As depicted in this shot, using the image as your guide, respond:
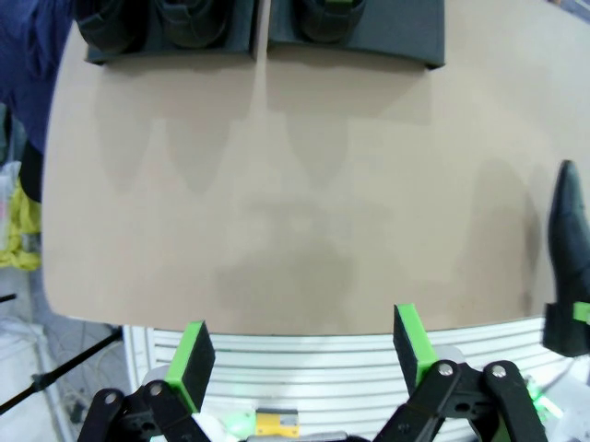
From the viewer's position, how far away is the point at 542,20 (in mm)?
416

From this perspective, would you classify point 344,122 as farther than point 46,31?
No

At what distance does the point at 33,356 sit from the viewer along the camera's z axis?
122.6 cm

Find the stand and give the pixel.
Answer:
[387,41]

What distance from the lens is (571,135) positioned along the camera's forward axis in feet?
1.383

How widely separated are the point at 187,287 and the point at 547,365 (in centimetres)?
77.4

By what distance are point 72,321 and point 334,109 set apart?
5.050ft

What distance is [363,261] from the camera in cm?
40.7

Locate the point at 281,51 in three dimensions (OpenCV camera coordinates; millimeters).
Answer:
(-22, -230, 395)

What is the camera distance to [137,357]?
21.00 inches

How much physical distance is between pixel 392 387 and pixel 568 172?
467mm

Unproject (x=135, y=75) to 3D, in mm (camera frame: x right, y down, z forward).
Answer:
(-221, -207, 386)

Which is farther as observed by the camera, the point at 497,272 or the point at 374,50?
the point at 497,272

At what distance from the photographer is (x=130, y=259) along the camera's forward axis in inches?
15.45

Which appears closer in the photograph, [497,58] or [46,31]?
[497,58]

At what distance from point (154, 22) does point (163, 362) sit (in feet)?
1.770

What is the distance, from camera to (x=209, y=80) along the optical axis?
392 millimetres

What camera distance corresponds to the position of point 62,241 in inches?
15.19
